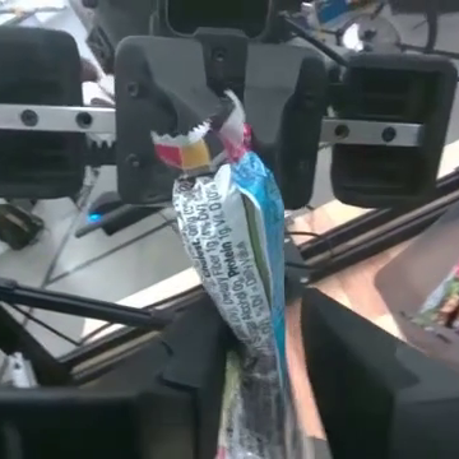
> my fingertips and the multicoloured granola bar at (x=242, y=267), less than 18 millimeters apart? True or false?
False
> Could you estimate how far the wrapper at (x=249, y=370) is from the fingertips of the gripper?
Around 2.0 centimeters to the wrapper at (x=249, y=370).
